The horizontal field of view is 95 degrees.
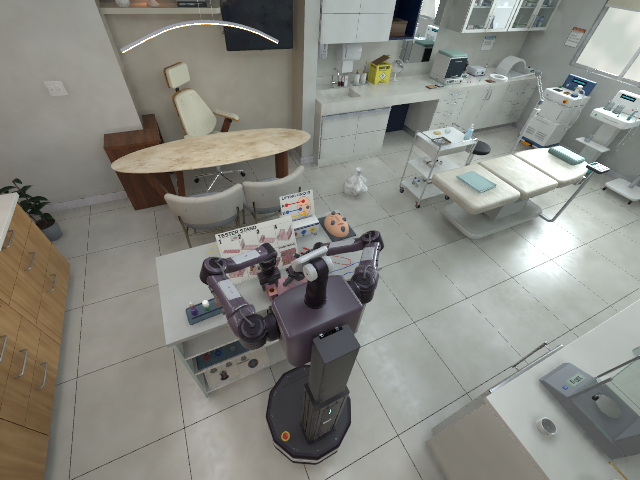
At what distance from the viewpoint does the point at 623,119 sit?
3810 millimetres

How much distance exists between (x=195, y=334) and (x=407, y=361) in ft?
5.317

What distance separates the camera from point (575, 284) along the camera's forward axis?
2.933 m

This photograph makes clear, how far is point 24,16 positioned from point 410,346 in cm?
385.7

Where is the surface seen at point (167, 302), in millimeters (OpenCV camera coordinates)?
(-789, 324, 1518)

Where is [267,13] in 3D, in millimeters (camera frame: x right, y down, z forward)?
(-522, -2251, 2914)

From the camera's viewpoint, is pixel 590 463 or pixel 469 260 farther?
pixel 469 260

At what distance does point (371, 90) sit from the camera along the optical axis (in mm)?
3932

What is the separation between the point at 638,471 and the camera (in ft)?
3.748

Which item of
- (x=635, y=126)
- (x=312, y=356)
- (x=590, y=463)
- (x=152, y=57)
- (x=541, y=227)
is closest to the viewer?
(x=312, y=356)

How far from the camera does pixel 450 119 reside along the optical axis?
465.4cm

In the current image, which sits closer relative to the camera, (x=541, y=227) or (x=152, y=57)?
(x=152, y=57)

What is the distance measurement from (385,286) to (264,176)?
216.9 centimetres

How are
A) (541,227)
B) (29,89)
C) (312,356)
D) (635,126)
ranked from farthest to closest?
1. (635,126)
2. (541,227)
3. (29,89)
4. (312,356)

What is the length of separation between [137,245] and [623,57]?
665.4cm

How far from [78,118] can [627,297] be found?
550.5 centimetres

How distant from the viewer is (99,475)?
1.695 m

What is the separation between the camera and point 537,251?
3.227 metres

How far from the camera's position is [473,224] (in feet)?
10.898

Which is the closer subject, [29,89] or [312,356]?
[312,356]

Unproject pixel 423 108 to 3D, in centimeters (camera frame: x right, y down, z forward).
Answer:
(161.6, -205.3, 457.9)

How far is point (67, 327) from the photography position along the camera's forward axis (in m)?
2.289

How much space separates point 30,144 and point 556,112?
6526mm
